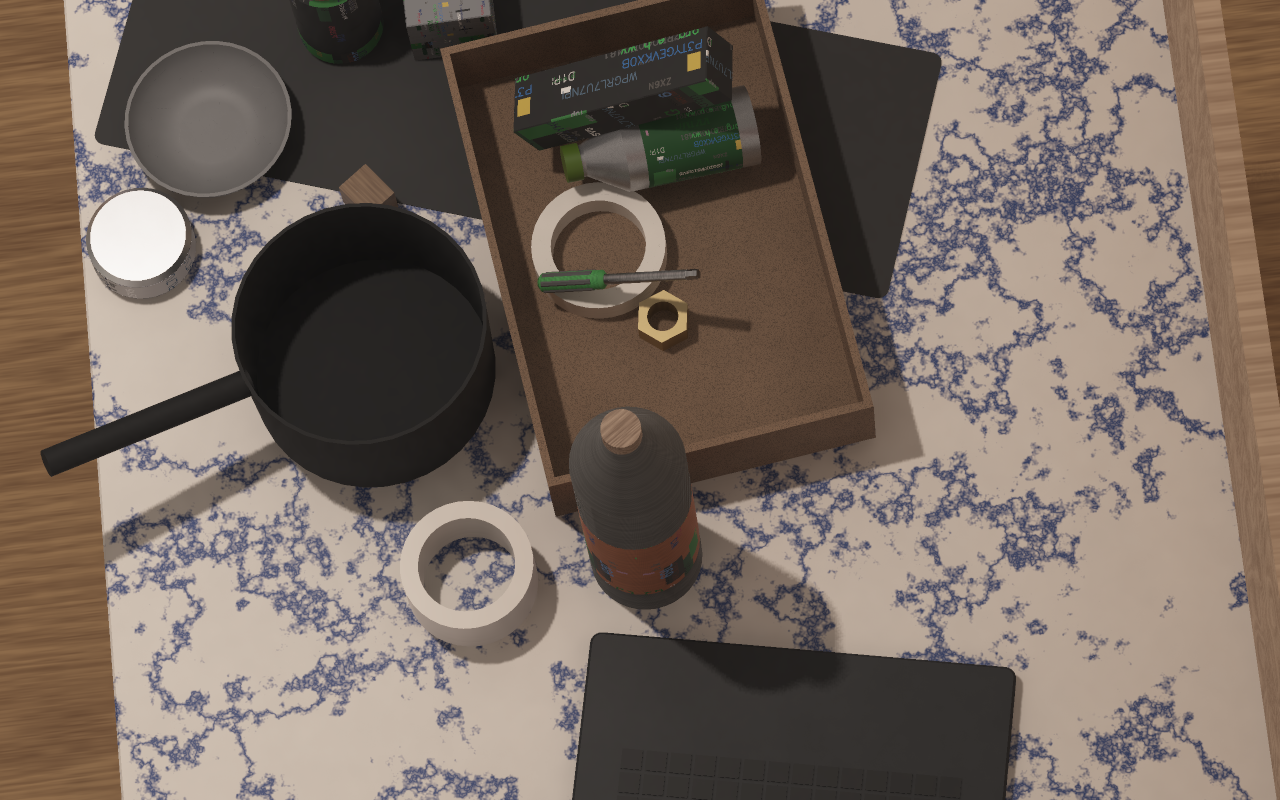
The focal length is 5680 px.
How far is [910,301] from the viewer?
14.808 feet

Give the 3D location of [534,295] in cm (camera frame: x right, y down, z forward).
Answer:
(-8.4, -8.3, 453.1)

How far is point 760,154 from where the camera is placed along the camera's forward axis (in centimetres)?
450.5

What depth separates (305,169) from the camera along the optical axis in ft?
15.032

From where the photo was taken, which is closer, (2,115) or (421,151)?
(421,151)

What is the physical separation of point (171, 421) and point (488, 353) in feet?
0.836

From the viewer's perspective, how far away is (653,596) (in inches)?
173.72

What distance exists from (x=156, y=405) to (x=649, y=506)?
16.71 inches

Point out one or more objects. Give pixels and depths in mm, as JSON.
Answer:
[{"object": "nut", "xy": [658, 305], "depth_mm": 4507}, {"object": "bowl", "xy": [208, 119], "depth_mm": 4597}]

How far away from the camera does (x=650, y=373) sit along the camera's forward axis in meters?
4.503

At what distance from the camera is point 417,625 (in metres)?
4.451

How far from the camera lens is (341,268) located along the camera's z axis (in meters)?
4.548

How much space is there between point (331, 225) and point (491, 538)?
0.277m

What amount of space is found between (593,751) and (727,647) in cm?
13.3

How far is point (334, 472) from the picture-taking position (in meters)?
4.465

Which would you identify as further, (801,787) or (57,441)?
(57,441)

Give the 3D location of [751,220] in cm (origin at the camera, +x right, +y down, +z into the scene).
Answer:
(8.9, -14.4, 454.0)
